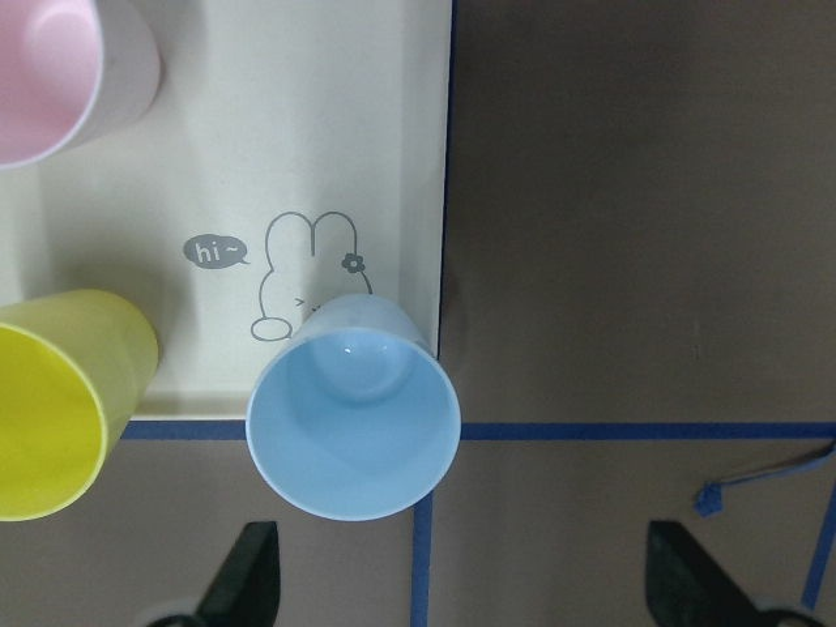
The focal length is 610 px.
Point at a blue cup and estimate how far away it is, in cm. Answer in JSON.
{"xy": [354, 412], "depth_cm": 28.8}
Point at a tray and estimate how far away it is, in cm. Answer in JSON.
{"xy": [328, 156], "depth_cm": 26.8}
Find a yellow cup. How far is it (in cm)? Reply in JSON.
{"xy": [59, 406], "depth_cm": 26.2}
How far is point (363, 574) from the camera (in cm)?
33.9
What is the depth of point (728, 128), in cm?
27.9
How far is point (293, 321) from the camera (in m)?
0.291
